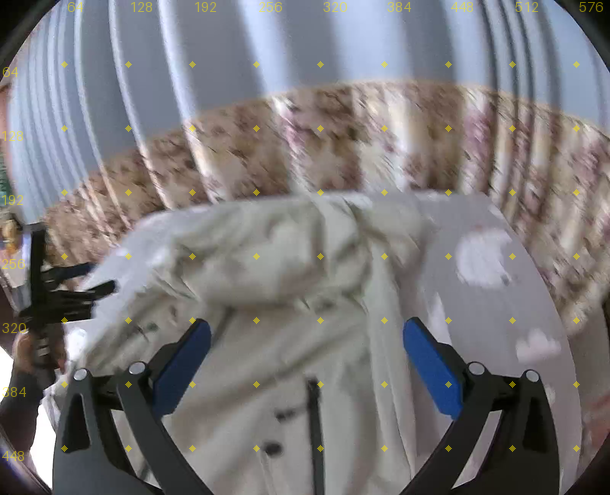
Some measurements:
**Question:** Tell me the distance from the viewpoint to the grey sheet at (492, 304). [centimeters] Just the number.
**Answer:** 22.0

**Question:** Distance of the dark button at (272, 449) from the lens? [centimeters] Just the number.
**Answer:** 13.3

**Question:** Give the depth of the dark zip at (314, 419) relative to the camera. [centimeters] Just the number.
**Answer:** 16.2

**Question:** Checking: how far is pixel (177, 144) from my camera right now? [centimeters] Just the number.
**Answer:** 63.0

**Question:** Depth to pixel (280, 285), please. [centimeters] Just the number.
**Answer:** 27.0

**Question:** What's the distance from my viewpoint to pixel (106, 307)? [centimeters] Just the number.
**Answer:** 30.7

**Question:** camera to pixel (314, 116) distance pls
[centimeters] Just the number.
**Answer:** 49.7

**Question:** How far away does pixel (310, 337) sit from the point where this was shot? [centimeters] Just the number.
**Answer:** 23.7

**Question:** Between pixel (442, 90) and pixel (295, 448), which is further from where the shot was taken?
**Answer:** pixel (442, 90)

